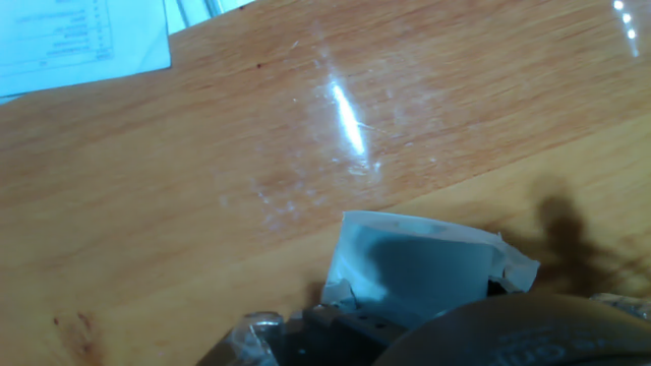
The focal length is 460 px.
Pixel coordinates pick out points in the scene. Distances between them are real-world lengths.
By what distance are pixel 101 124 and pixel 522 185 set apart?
293mm

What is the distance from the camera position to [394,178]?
1.028 ft

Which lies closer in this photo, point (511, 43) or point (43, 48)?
point (511, 43)

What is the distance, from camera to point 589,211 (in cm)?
30.5

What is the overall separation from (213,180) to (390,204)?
12.4cm

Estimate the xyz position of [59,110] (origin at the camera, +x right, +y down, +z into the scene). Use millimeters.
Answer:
(-194, -54, 328)

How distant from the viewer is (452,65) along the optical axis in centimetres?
30.9

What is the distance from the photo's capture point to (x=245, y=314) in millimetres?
327

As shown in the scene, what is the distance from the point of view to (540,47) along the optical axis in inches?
12.02

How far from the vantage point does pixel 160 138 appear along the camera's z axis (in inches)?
12.75

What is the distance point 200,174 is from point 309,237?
8.8 centimetres

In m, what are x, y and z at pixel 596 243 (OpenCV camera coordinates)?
(0.174, 0.038, 0.305)

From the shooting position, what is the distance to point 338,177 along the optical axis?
0.316 meters

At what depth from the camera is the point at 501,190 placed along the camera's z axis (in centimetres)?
30.8

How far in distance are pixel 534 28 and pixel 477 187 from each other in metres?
0.111

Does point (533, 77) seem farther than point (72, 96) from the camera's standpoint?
No

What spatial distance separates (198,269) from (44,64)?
0.599 feet

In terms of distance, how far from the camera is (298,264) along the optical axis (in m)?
0.319

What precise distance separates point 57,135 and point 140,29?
0.315ft

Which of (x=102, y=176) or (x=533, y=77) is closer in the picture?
(x=533, y=77)

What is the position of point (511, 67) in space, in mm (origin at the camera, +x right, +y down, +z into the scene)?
(119, -79, 307)
